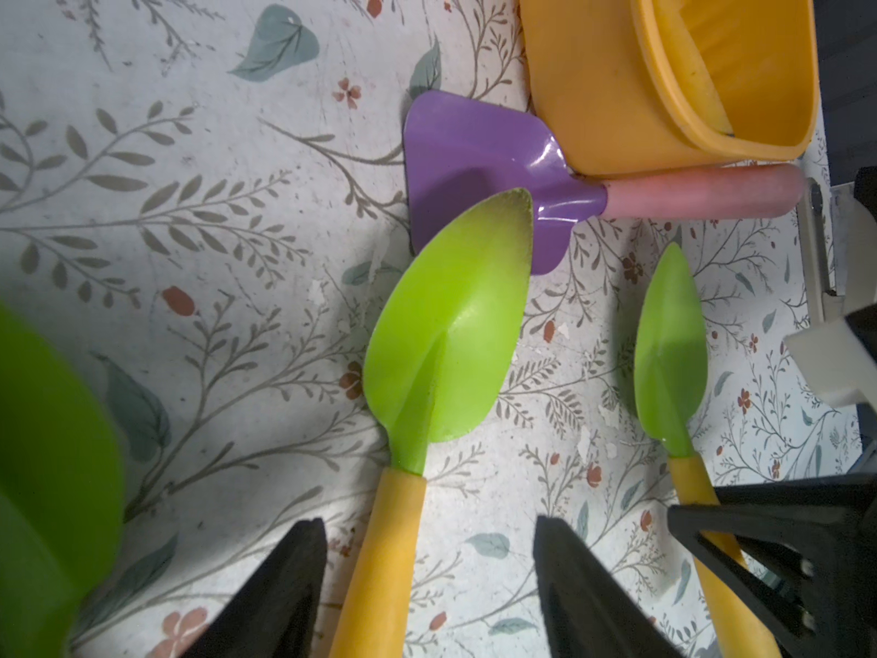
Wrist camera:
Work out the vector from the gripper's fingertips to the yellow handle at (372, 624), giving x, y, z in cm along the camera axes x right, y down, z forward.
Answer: (-1.6, 3.7, 2.1)
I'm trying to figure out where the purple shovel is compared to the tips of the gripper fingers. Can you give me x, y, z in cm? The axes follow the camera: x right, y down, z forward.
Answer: (2.4, -12.5, 6.8)
